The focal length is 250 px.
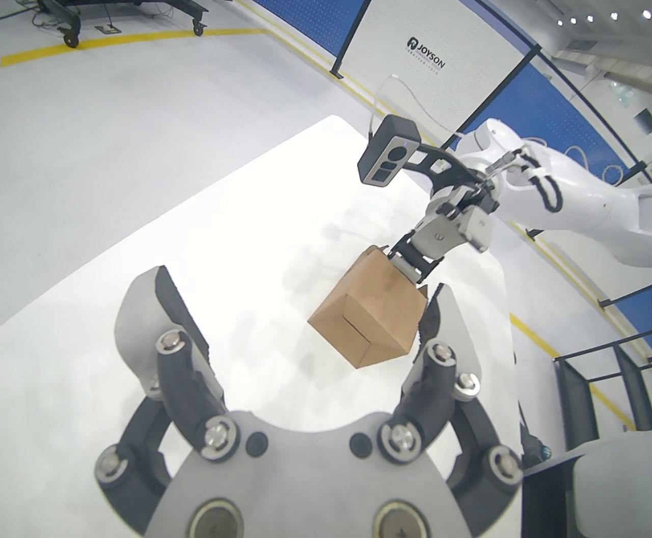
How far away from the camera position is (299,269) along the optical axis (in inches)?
12.14

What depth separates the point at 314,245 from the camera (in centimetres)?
34.1

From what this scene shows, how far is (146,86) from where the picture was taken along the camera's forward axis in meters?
1.25

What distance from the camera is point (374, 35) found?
88.19 inches

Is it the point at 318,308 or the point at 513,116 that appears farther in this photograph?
the point at 513,116

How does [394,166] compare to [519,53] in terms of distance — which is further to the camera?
[519,53]

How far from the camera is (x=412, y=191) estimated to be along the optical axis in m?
0.57

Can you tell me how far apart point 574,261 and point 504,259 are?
1.43 metres

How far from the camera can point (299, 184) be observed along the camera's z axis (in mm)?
390

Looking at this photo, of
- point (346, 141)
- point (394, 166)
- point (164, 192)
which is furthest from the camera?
point (164, 192)

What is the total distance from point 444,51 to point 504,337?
2.81 meters

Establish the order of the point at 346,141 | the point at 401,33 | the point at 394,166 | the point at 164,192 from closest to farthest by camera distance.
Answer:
the point at 394,166 < the point at 346,141 < the point at 164,192 < the point at 401,33

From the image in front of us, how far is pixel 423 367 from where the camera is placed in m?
0.08

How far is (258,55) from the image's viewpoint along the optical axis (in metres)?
2.05

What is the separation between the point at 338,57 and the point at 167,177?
2.54 meters

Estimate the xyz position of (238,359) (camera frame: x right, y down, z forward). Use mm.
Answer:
(-67, 79, 223)

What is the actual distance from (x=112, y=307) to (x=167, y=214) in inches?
4.48

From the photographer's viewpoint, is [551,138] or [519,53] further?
[551,138]

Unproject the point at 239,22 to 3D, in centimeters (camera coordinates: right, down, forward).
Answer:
(-72.9, -251.8, 227.2)

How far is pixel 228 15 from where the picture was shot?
225.1 centimetres

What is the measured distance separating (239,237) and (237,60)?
231.6 centimetres

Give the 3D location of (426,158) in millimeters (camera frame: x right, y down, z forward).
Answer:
(129, -130, 269)

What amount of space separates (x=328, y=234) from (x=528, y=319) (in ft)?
7.45
